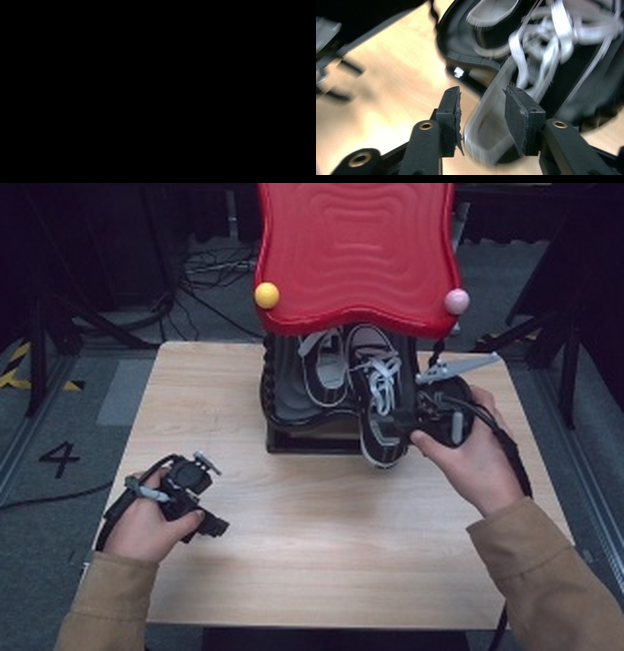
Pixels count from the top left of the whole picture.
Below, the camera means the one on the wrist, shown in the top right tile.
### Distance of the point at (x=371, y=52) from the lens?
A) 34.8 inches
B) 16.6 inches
B) 16.6 inches

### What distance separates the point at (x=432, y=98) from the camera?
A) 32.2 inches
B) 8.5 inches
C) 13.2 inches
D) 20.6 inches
C) 13.2 inches

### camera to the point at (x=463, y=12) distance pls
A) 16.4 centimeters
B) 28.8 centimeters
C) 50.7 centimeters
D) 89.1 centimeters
B) 28.8 centimeters

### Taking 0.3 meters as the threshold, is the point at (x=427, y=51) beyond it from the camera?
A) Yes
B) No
A) Yes

